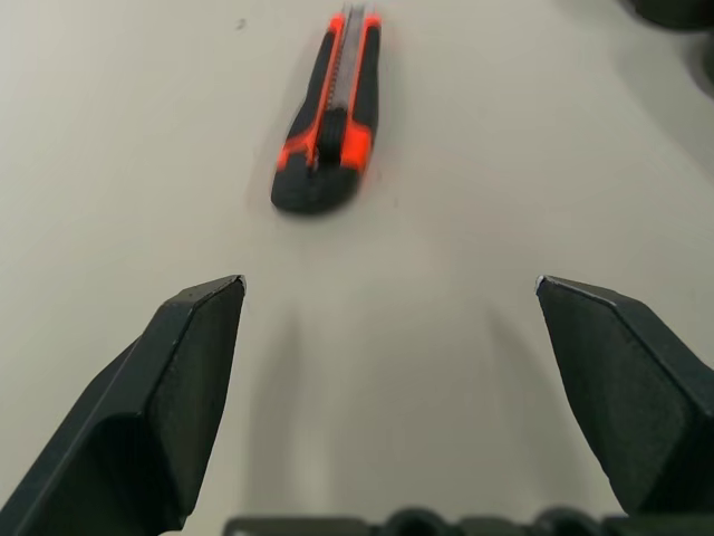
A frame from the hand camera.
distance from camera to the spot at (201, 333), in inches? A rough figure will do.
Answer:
Close to 3 inches.
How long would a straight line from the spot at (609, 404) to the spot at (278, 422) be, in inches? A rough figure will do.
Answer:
4 inches or so.
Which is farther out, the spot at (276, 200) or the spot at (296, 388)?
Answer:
It would be the spot at (276, 200).
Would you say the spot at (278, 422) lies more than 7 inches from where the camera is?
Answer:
No
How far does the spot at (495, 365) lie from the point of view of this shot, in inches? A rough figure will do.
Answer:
6 inches or so.
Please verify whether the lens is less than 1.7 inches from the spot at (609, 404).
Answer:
No
